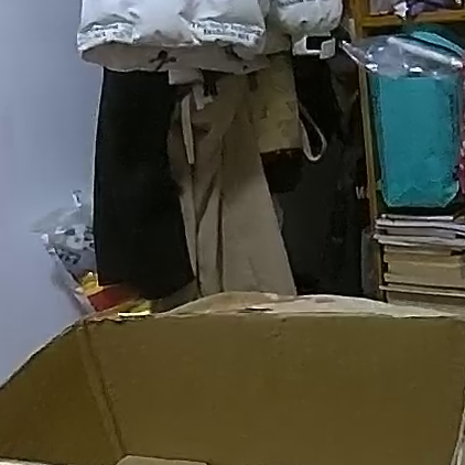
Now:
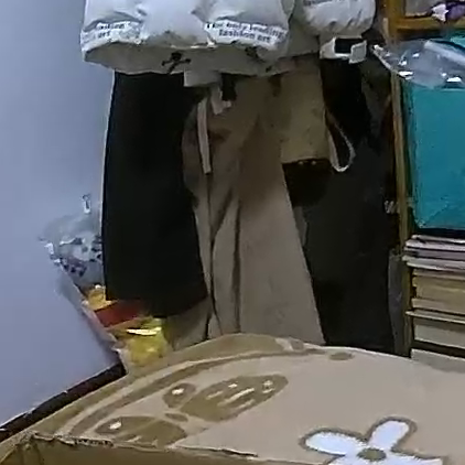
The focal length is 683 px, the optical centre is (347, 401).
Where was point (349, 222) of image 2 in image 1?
[322, 209]
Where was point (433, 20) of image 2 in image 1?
[395, 17]
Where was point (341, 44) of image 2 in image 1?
[311, 41]
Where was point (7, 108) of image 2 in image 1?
[1, 109]
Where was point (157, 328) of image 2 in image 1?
[146, 312]
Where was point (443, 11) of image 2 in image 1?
[404, 9]
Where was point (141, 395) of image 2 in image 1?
hidden
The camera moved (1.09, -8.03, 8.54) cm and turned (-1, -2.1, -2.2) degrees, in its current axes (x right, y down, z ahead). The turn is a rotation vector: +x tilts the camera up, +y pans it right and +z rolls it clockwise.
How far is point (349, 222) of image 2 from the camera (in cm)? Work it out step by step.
In image 1: (322, 209)
Lens distortion: too large to triangulate
Estimated depth ≈ 126.8 cm
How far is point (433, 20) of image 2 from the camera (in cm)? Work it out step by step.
In image 1: (395, 17)
Lens distortion: too large to triangulate
Estimated depth ≈ 97.8 cm
